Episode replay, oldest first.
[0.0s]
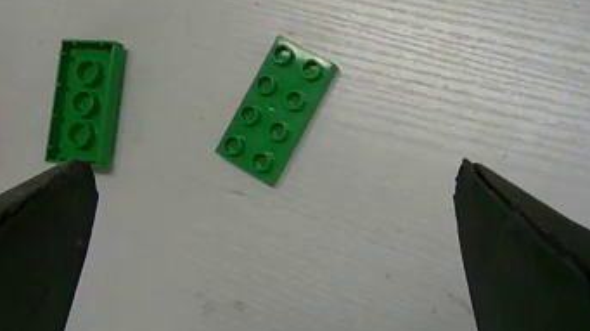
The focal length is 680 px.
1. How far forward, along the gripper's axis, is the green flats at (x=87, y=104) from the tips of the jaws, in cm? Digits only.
13
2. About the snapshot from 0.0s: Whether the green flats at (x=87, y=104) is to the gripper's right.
No
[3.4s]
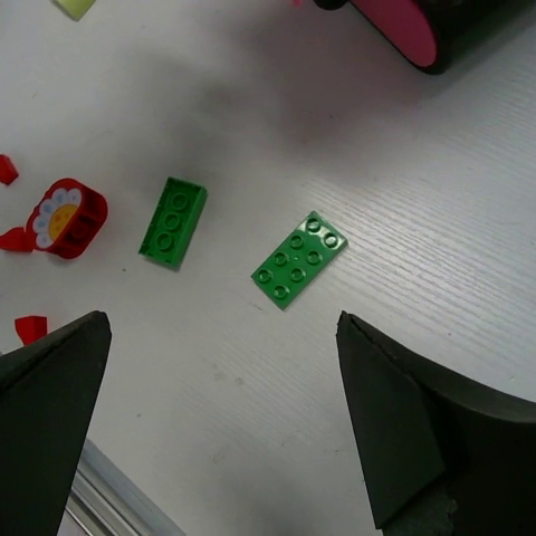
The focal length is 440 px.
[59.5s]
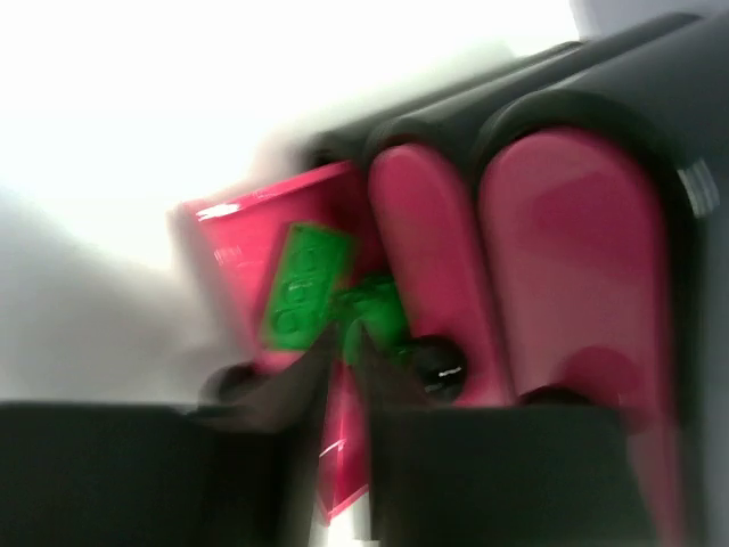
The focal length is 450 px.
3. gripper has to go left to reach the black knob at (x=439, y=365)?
No
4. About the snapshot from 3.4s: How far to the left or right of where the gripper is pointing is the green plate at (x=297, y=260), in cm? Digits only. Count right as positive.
4
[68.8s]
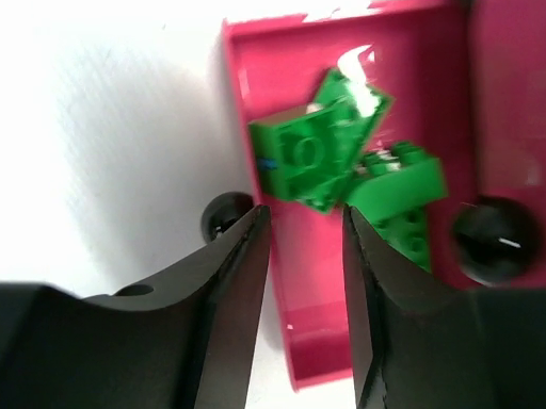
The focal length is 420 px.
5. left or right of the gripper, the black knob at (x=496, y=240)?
right
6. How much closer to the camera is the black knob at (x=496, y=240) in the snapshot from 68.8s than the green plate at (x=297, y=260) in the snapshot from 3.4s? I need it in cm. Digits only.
17
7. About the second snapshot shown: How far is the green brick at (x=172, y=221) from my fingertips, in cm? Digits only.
20
